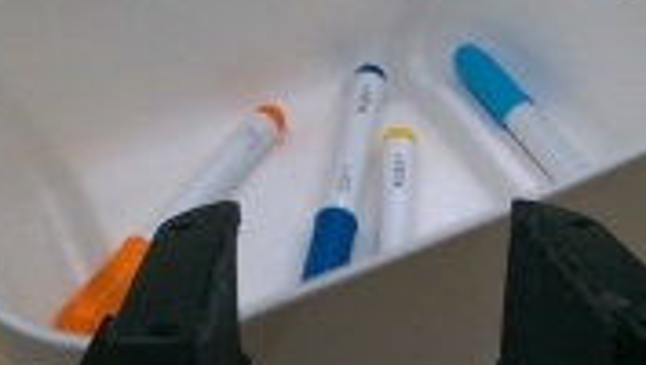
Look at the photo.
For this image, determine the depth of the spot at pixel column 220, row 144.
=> 339 mm.
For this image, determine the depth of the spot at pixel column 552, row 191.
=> 143 mm.
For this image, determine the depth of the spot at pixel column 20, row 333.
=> 124 mm.
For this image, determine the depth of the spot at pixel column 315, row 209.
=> 326 mm.
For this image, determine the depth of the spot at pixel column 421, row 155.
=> 349 mm.
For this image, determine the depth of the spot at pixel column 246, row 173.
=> 332 mm.
